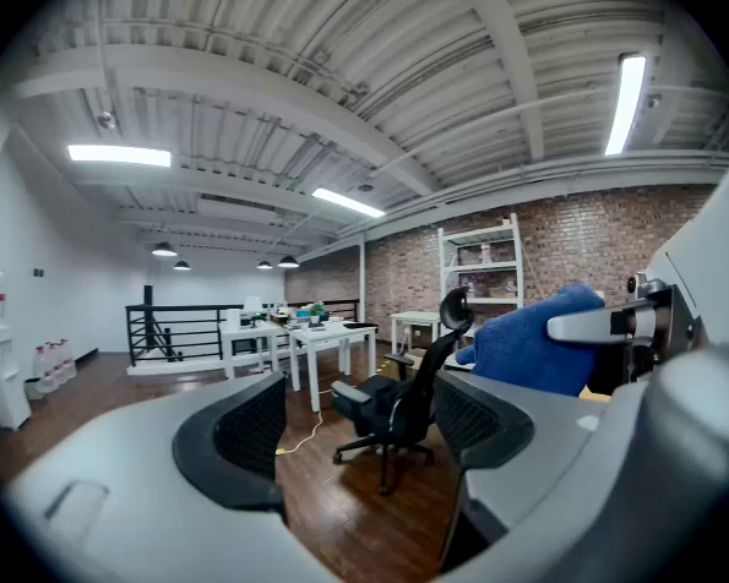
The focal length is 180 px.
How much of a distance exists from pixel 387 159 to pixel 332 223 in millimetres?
2485

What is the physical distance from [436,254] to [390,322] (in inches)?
64.39

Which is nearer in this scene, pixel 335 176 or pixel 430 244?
pixel 335 176

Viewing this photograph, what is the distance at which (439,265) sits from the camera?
9.786 feet

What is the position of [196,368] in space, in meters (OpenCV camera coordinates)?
(-2.474, 1.158, 2.064)

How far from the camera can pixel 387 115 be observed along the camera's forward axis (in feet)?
4.687

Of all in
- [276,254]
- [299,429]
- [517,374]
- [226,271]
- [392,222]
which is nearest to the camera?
[517,374]

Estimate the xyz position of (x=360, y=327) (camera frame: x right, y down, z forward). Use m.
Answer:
(-0.039, 0.385, 1.944)

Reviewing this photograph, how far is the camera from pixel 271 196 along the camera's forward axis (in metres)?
2.621

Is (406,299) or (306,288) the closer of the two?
(406,299)

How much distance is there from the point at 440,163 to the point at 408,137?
69.7 centimetres

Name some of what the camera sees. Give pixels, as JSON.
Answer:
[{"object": "cloth", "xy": [537, 339]}]

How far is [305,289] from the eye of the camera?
5.993m

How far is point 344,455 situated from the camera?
1068 mm

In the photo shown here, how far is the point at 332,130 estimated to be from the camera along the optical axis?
130.3cm

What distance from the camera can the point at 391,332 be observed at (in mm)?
3721

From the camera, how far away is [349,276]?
179.36 inches

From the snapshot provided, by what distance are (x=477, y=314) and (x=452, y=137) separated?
2.403 meters
